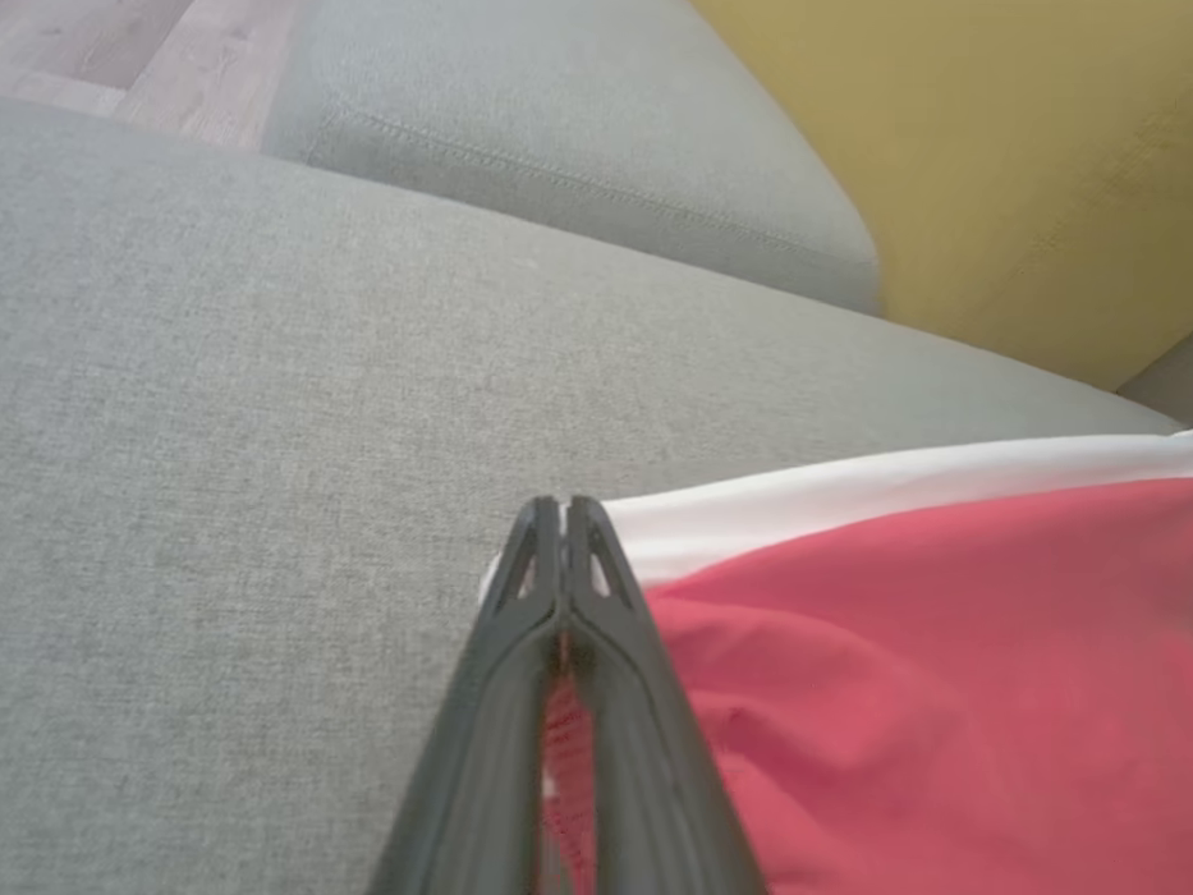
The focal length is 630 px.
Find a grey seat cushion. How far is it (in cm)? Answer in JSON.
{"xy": [540, 97], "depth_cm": 48.2}
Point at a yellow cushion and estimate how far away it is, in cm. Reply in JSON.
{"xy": [1091, 136], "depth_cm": 49.2}
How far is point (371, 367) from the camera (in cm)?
20.9
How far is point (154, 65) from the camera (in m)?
0.98
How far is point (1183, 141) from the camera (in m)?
0.46
